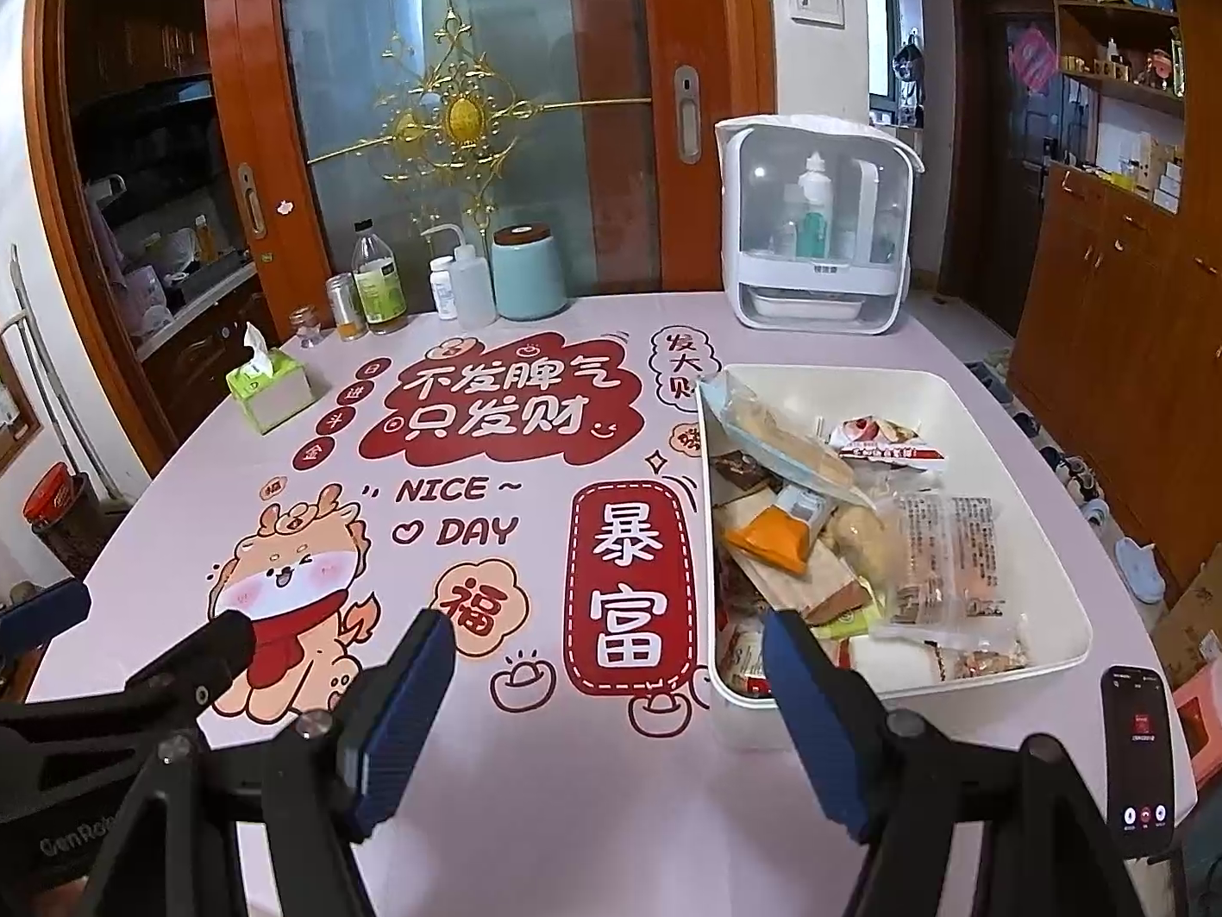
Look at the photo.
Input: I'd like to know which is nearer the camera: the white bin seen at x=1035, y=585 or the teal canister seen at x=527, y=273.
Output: white bin
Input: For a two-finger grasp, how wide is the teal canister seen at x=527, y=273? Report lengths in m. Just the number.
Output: 0.104
